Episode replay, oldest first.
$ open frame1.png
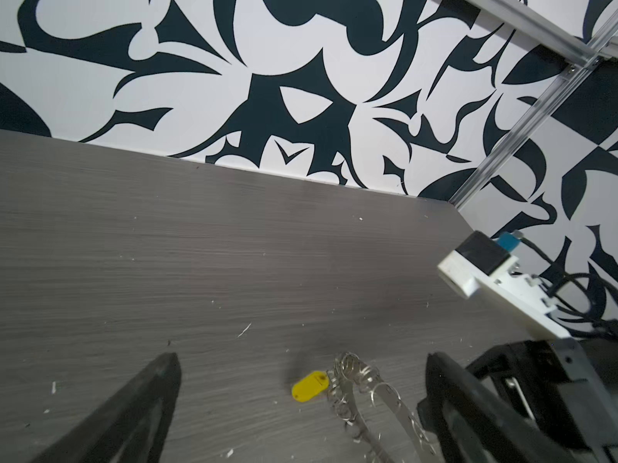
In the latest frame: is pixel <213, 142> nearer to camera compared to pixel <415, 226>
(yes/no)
Yes.
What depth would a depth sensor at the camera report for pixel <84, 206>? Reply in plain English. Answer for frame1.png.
That's 0.367 metres.
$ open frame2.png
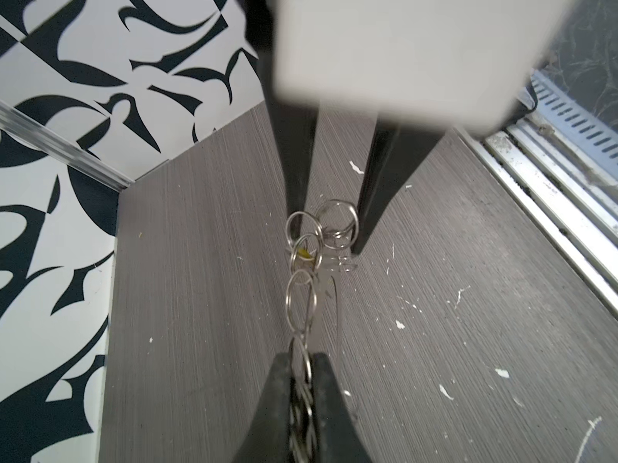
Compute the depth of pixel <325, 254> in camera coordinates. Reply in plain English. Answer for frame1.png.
It's roughly 0.485 metres from the lens.
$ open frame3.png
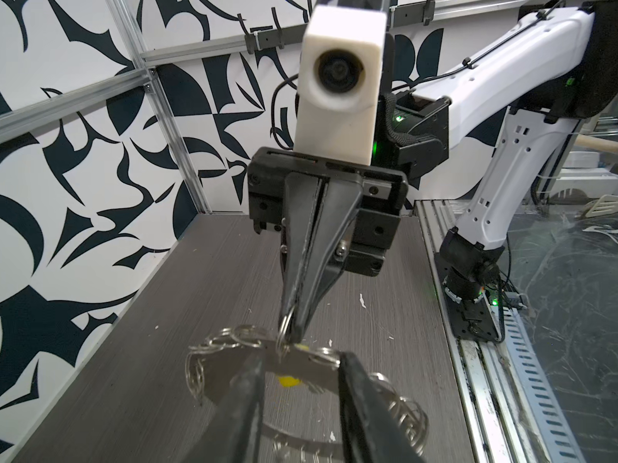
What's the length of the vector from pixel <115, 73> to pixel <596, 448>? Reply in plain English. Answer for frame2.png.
That's roughly 0.856 metres.
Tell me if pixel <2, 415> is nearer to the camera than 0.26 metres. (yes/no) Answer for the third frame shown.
No.
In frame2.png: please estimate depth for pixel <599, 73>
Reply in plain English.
Its depth is about 0.349 metres.
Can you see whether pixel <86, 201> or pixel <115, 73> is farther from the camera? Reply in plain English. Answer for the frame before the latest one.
That's pixel <86, 201>.
